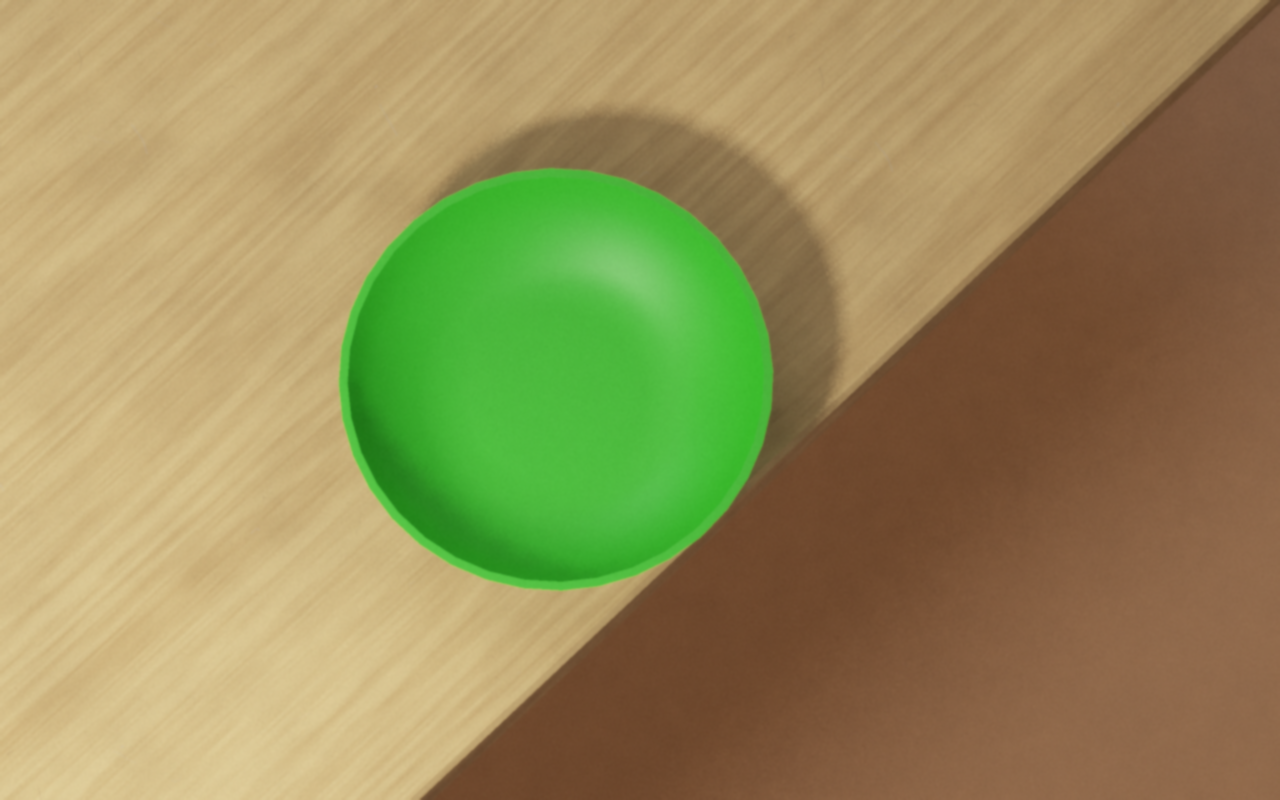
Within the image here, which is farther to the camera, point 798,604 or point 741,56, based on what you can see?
point 798,604

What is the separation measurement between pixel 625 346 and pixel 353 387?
9.7 cm

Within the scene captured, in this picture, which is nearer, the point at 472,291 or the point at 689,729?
the point at 472,291

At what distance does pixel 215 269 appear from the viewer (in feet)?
4.87

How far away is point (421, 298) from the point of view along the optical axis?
4.820 ft

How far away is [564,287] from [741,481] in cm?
9.9

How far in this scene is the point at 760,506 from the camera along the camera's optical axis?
2317 mm

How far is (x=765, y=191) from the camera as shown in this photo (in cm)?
149.4

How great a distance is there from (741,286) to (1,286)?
257mm

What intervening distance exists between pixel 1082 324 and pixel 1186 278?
63mm

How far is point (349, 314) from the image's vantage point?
1.45 meters

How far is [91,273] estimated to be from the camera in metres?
1.48

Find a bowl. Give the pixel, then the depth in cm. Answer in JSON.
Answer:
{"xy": [555, 379], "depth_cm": 147.3}

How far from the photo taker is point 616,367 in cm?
147.4

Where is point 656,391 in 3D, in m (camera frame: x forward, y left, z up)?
(1.473, -0.006, 0.003)

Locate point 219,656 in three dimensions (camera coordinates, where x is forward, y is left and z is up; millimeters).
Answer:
(1454, 142, -87)

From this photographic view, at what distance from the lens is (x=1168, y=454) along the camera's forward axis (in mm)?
2326
